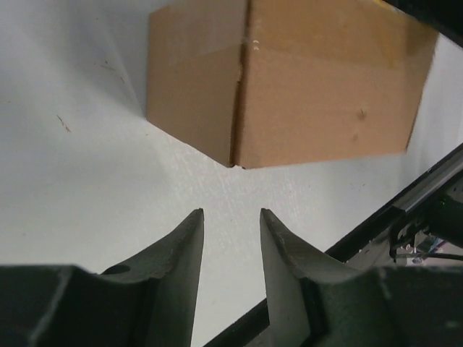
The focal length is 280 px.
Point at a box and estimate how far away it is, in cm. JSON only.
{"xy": [262, 83], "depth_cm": 9.1}
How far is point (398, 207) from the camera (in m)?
0.403
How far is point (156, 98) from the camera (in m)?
0.157
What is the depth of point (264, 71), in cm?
9.0
